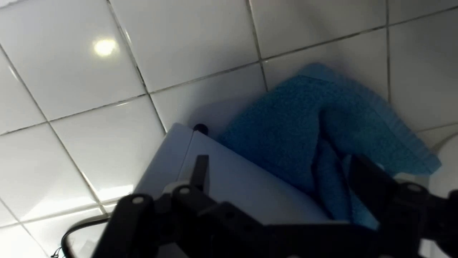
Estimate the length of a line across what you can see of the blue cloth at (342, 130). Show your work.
Physical size ≈ 11.5 cm
Opposite edges: (301, 191), (370, 90)
Size in pixels = √((370 - 301)² + (191 - 90)²) = 122 px
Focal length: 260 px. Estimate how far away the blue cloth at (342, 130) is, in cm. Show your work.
Distance = focal length · physical size / size in pixels = 260 · 11.5 / 122 = 24.5 cm
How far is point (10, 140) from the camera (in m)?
0.28
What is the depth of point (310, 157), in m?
0.25
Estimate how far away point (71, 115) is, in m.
0.27
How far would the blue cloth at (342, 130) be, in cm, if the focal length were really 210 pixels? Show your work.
Distance = focal length · physical size / size in pixels = 210 · 11.5 / 122 = 19.8 cm
